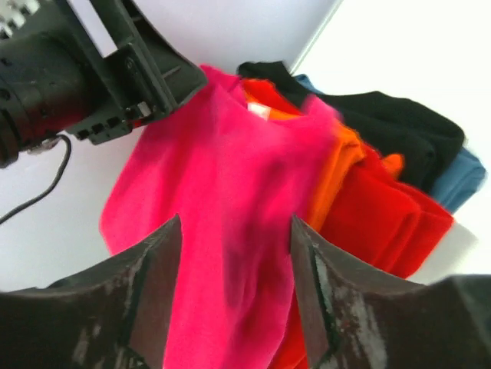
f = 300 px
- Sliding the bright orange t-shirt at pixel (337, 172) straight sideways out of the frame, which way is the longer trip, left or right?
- Left.
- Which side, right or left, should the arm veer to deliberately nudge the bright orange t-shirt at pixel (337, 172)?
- Right.
